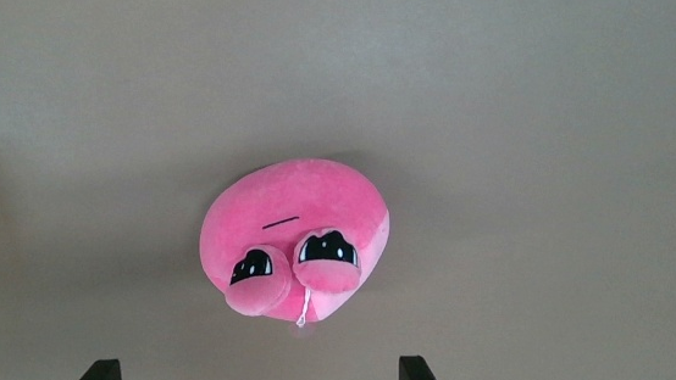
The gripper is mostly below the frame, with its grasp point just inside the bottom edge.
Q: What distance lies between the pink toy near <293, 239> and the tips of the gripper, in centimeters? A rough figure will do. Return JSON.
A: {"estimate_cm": 25}
